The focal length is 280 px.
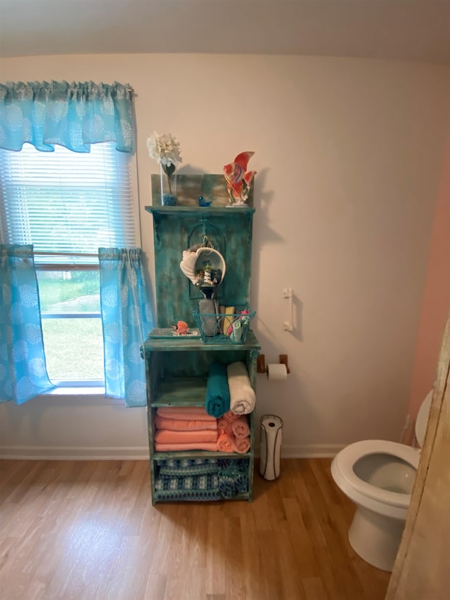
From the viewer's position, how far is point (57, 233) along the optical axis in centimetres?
164

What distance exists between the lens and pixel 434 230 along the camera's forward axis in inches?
64.7

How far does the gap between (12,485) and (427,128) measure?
3.19 meters

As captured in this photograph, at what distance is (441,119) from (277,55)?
974 mm

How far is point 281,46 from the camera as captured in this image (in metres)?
1.40

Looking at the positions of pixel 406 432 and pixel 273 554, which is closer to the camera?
pixel 273 554

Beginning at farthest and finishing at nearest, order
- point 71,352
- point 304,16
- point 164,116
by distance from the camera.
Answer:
point 71,352 > point 164,116 > point 304,16

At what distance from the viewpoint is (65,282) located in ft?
5.65

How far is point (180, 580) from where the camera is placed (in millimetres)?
1202

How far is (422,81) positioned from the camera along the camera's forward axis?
1512 mm

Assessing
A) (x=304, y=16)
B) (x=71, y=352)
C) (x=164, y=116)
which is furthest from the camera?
(x=71, y=352)

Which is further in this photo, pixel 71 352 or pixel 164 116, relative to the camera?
pixel 71 352

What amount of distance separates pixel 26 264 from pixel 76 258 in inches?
10.6

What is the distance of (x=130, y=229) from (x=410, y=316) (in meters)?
1.81

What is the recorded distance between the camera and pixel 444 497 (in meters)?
0.80

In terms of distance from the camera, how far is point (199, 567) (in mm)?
1254

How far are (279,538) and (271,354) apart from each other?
924 millimetres

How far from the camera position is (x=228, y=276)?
1650mm

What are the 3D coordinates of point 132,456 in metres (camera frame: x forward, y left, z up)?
(1.89, 0.63, -1.07)

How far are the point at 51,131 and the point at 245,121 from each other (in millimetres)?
1041

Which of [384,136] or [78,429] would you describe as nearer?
[384,136]

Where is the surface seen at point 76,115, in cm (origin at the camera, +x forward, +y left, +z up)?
(150, 80, 100)

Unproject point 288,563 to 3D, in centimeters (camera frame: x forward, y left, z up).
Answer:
(128, -29, -121)
